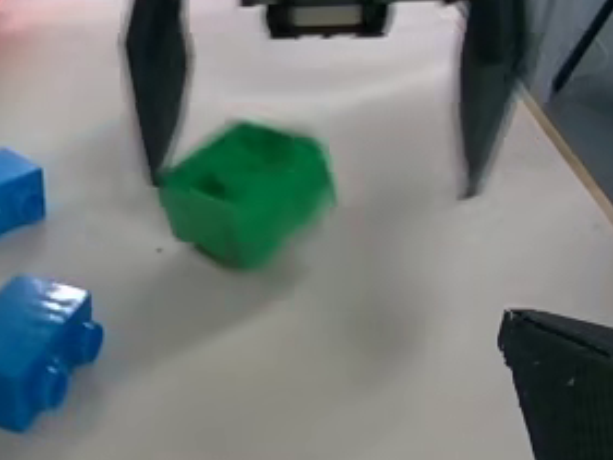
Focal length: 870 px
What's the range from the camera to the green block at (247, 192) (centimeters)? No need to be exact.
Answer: 22 centimeters
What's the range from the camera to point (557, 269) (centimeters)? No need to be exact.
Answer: 24 centimeters
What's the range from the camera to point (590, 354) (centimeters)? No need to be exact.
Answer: 9 centimeters
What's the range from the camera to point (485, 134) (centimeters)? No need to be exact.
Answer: 24 centimeters
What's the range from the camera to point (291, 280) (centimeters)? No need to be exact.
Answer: 22 centimeters
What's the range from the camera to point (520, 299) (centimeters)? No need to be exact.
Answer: 22 centimeters
